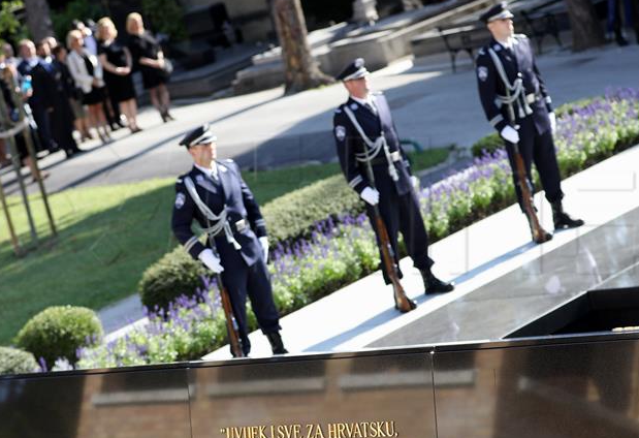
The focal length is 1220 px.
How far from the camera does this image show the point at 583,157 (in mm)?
12636

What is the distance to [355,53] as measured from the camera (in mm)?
25486

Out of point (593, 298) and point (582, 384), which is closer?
point (582, 384)

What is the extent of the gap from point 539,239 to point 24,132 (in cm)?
852

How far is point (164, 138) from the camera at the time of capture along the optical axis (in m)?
21.4

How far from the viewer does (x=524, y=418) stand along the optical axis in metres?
4.54

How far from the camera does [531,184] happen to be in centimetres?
1032

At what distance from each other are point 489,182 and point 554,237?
2.14 m

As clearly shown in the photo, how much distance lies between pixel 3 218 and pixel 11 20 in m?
2.99

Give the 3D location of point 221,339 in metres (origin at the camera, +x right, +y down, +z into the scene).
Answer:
(-0.81, 1.00, 10.18)

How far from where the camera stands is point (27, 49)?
20918mm

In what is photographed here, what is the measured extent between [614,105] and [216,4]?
22091 mm

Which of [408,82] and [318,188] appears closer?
[318,188]

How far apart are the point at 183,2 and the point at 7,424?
31.0 meters

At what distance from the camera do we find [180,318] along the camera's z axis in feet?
34.0

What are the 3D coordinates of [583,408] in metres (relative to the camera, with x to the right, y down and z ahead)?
(0.95, 0.68, 4.40)

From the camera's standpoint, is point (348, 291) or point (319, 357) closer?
point (319, 357)

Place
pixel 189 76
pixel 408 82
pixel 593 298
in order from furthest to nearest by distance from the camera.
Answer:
pixel 189 76
pixel 408 82
pixel 593 298

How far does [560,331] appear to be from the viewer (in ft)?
25.4

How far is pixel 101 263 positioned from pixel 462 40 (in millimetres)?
9663

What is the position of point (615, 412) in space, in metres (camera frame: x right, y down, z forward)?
(1.06, 0.69, 4.35)

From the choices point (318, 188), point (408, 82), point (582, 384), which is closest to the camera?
point (582, 384)

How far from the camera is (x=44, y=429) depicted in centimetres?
548
